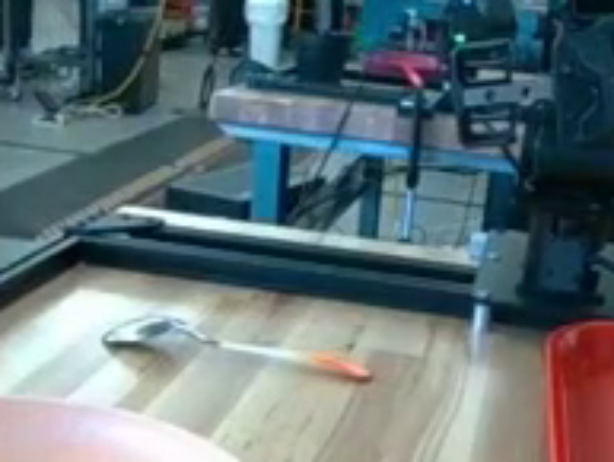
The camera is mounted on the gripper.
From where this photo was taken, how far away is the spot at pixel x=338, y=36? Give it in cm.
About 201.6 cm.
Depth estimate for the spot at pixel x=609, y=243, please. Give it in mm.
About 746 mm.
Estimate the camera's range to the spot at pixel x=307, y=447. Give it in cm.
About 53.7 cm.
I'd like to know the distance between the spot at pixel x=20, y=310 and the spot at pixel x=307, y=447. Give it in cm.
About 26.4 cm.
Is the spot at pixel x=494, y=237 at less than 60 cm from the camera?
No.
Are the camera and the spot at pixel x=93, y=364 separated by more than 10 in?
Yes.
